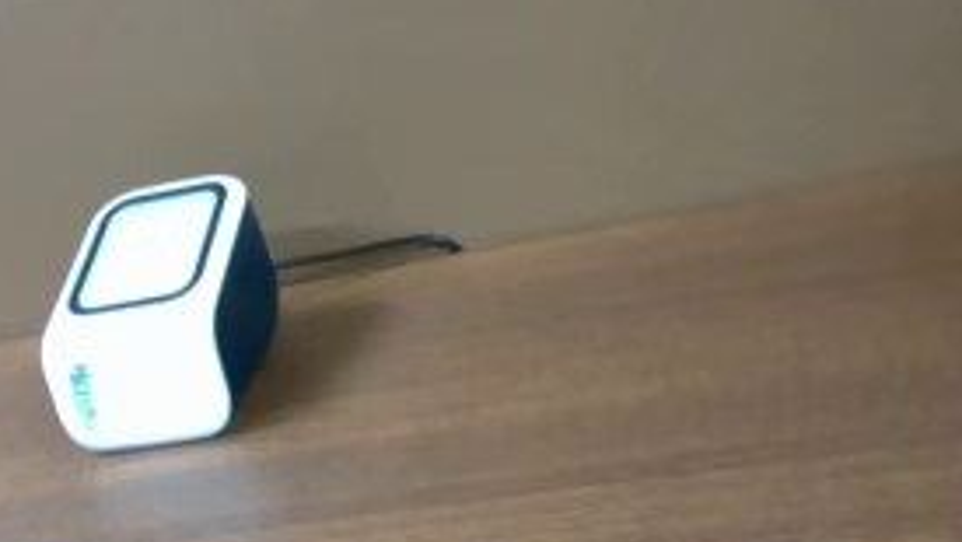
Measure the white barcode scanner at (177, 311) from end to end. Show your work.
Physical span ≈ 11.1 cm
Opposite edges: (48, 333), (276, 295)
Span in the image = sqrt((276 - 48)^2 + (333 - 295)^2) = 231 px
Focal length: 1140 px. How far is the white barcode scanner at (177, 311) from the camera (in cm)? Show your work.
Depth = focal length * physical span / span in the image = 1140 * 11.1 / 231 = 54.8 cm
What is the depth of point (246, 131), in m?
0.628
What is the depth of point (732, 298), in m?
0.522
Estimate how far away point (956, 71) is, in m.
0.580
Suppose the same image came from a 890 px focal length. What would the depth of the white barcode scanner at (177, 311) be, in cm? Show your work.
Depth = focal length * physical span / span in the image = 890 * 11.1 / 231 = 42.8 cm
